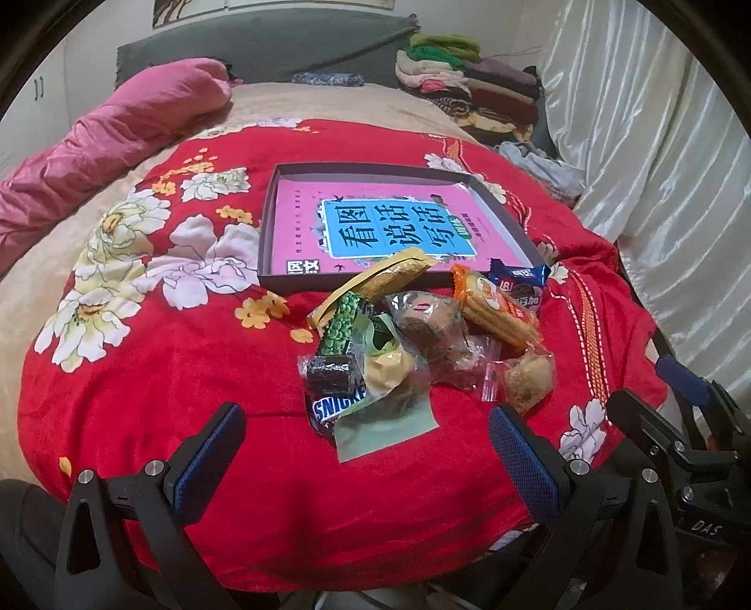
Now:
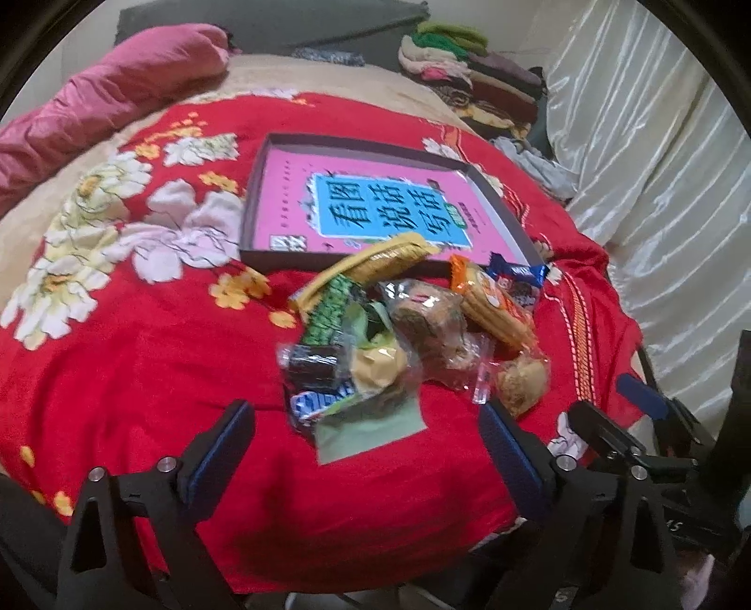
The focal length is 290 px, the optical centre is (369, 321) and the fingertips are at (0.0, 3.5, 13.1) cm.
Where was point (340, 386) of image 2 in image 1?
[355, 391]
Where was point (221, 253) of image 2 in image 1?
[242, 280]
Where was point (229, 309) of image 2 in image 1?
[253, 329]
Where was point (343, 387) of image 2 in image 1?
[358, 392]
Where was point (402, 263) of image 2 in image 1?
[405, 276]
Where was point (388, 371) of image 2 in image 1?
[395, 374]
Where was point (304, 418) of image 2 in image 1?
[323, 420]
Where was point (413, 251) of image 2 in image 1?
[413, 265]
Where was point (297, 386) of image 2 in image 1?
[318, 393]
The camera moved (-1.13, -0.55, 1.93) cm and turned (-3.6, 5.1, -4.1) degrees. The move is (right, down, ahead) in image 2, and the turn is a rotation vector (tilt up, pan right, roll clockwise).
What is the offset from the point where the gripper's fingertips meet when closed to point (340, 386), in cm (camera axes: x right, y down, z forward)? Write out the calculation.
Match in image 1: (355, 391)
Lens distortion: small
Corrected for the turn = (355, 391) rotated by (3.6, -5.1, 4.1) degrees = (325, 370)
Parallax in y = 370 - 386 = -16 px
Pixels from centre = 370 - 321 = 49 px
Depth = (focal length × move down - pixels from centre × move ahead) / parallax = (290 × (-0.55) - 49 × 1.93) / (-16) = (-159.5 - 94.57) / (-16) = -254.07 / (-16) = 15.9 cm
Right of the camera = (x - centre x) × depth / focal length = (340 - 369) × 15.9 / 290 = -1.6 cm
Down from the camera = (y - centre y) × depth / focal length = (386 - 321) × 15.9 / 290 = 3.6 cm
Offset = (right, down, depth) - fingertips = (-1.6, 3.6, 15.9) - (0.0, 3.5, 13.1) = (-1.6, 0.1, 2.8) cm
Between the fingers? no
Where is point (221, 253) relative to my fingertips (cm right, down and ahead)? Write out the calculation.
Match in image 1: (242, 280)
Lens distortion: too large to triangulate
Depth ≈ 18.7 cm
Right of the camera ≈ -10.7 cm
Down from the camera ≈ -4.9 cm
Offset = (right, down, depth) - fingertips = (-10.7, -4.9, 18.7) - (0.0, 3.5, 13.1) = (-10.7, -8.4, 5.6) cm
Between the fingers? no
